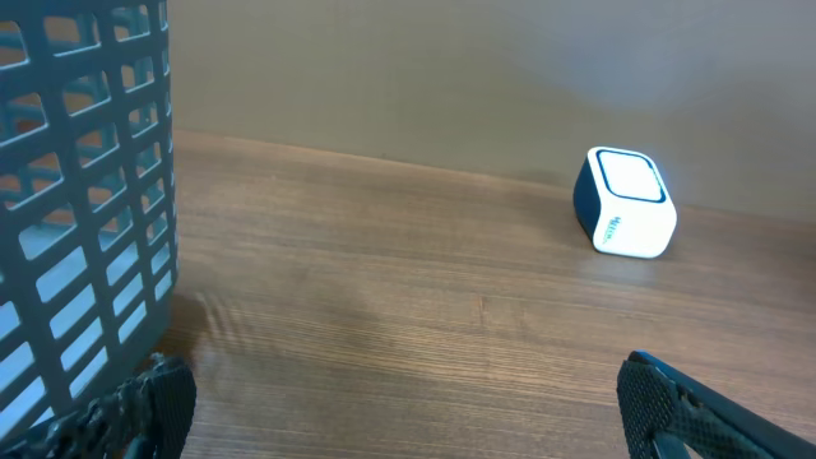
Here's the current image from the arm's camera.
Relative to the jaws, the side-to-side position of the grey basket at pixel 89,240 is 15 centimeters left.
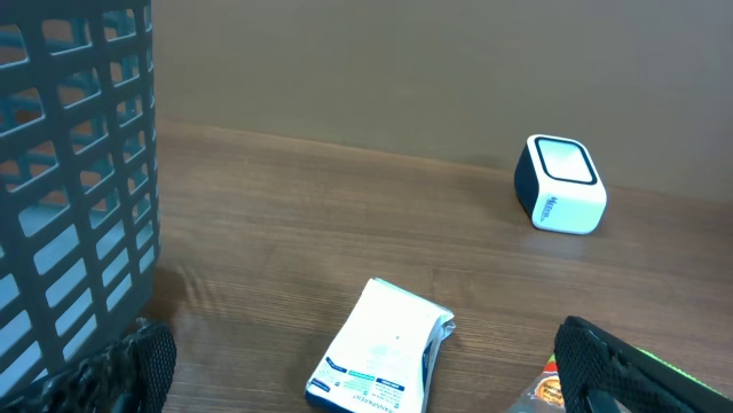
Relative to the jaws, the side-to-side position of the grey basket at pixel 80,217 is 15 centimeters left.
